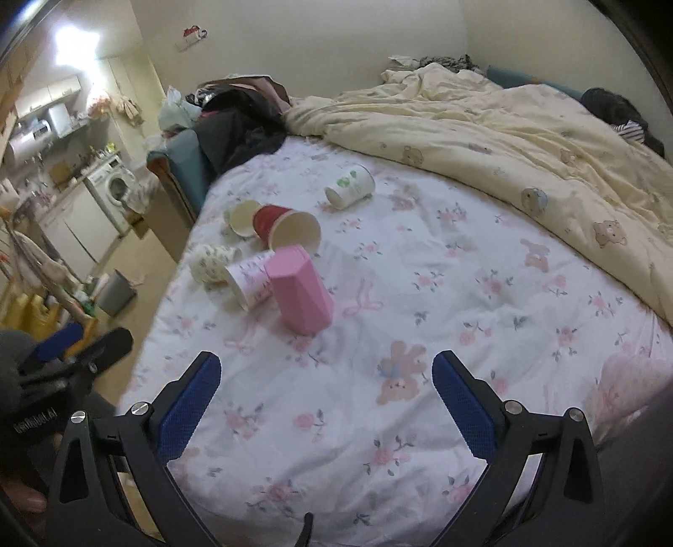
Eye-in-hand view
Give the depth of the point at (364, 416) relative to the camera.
22.1 centimetres

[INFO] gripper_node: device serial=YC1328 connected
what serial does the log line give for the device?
YC1328

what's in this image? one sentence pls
A wrist-camera view of an open black gripper with blue pads over a bed with a floral sheet, several paper cups, a pink faceted object and a cream blanket, with a kitchen area in the background at left.

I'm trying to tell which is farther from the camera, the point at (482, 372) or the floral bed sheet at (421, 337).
the floral bed sheet at (421, 337)

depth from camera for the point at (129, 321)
116.0 centimetres

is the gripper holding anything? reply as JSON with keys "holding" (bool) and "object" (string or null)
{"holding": false, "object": null}

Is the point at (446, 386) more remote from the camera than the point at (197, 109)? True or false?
false

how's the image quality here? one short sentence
Indoor lighting is adequate but the image is a bit soft, with a blown-out light at top left.

